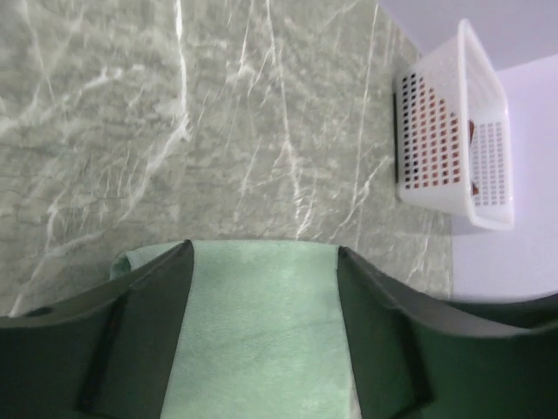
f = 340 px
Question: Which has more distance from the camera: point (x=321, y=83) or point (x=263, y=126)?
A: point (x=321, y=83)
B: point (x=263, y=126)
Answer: A: point (x=321, y=83)

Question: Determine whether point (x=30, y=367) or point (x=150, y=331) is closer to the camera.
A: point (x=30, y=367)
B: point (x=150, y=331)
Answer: A: point (x=30, y=367)

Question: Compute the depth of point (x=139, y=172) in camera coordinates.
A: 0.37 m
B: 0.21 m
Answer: B: 0.21 m

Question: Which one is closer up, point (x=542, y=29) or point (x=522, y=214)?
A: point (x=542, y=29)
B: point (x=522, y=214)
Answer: A: point (x=542, y=29)

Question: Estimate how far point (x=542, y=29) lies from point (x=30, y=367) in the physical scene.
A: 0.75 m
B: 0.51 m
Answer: A: 0.75 m

